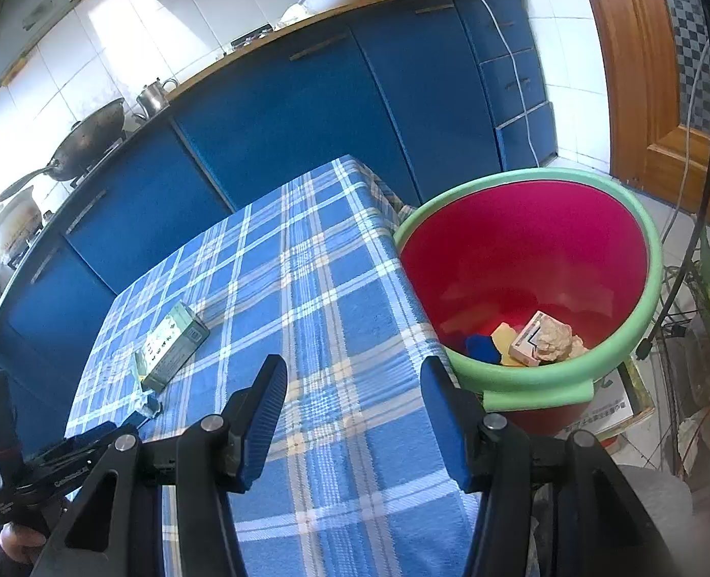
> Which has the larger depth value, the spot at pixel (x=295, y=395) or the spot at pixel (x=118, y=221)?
spot at pixel (x=118, y=221)
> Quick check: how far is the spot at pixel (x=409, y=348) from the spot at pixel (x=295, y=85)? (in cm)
66.1
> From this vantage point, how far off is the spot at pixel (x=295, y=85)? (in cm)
58.6
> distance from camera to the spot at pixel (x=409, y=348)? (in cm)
17.8
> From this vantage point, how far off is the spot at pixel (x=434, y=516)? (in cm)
10.9
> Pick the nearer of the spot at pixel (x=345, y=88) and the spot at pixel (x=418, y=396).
spot at pixel (x=418, y=396)
